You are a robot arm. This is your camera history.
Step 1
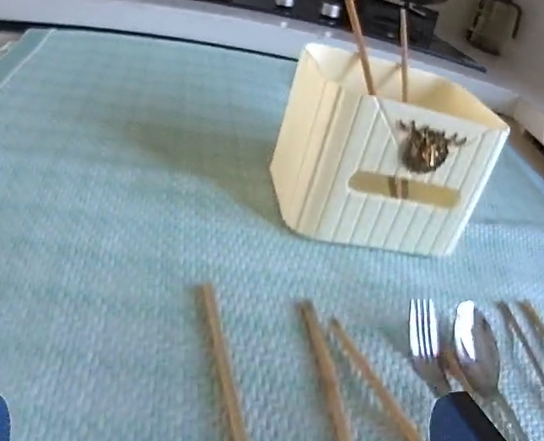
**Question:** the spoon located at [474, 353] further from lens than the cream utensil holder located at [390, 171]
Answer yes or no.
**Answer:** no

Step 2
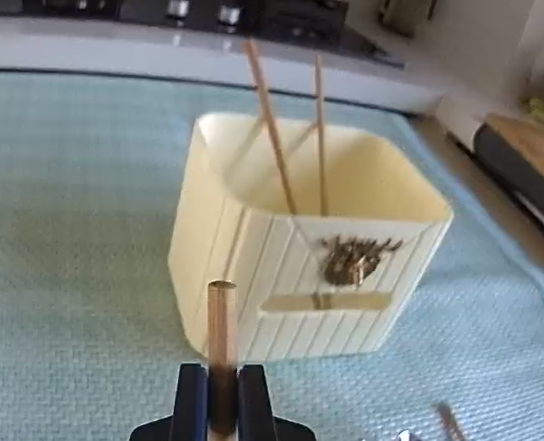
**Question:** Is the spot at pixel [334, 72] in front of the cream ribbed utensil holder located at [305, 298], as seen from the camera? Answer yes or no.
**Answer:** no

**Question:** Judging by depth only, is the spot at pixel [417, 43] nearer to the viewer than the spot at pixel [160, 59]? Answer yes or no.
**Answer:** no

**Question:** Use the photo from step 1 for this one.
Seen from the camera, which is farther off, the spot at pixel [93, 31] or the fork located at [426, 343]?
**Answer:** the spot at pixel [93, 31]

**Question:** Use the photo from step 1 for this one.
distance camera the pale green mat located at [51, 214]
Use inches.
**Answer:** 14.1 in

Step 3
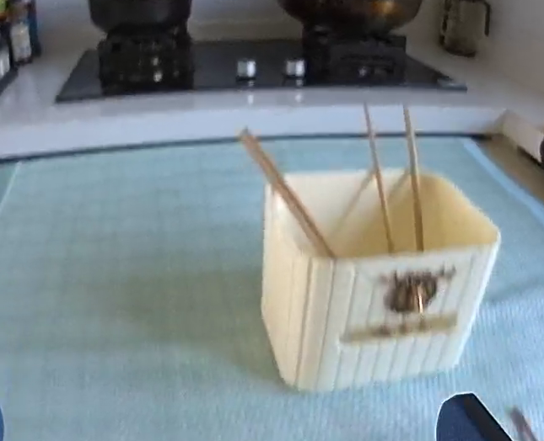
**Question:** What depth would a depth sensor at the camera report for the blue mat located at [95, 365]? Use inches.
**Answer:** 15.7 in

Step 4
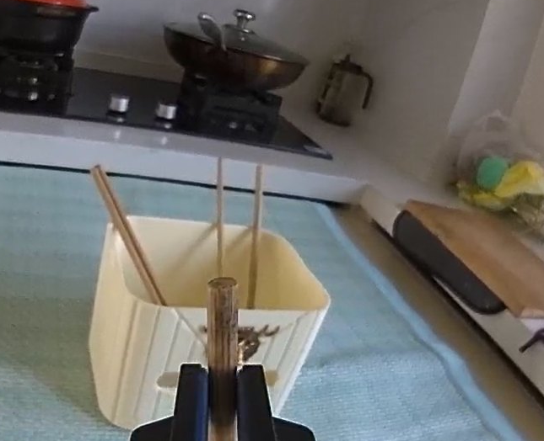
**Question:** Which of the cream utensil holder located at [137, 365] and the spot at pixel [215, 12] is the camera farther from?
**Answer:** the spot at pixel [215, 12]

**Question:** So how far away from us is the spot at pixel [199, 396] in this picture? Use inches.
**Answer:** 4.1 in

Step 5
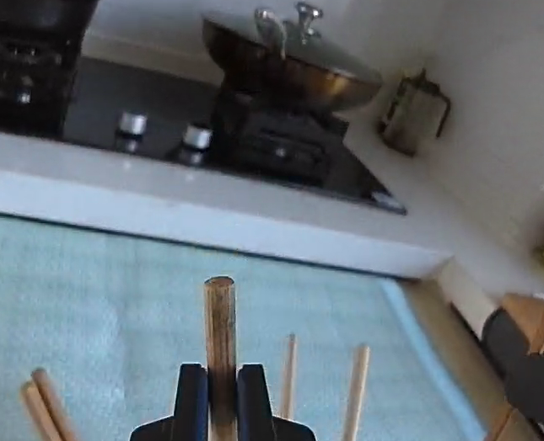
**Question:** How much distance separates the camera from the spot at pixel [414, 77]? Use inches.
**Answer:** 43.3 in

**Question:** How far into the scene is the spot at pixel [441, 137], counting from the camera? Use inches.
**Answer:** 43.4 in

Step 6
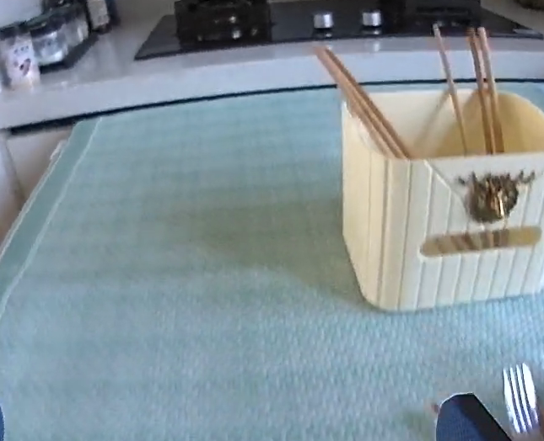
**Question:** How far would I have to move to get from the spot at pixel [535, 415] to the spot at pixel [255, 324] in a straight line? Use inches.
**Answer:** 8.3 in

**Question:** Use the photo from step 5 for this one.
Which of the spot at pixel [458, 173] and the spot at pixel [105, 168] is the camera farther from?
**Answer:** the spot at pixel [458, 173]

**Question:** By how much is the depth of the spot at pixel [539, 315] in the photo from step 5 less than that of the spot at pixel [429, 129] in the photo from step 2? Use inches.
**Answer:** 10.0 in

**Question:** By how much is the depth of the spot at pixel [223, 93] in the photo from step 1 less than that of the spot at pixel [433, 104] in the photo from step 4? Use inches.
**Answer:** 20.0 in

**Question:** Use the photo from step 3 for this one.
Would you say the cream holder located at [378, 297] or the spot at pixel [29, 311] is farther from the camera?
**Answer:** the spot at pixel [29, 311]

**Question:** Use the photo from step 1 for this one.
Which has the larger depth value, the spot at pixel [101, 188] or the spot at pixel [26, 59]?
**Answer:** the spot at pixel [26, 59]

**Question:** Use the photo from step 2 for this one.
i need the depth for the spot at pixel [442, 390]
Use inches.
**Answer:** 14.8 in

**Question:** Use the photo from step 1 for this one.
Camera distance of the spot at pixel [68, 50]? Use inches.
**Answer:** 26.0 in

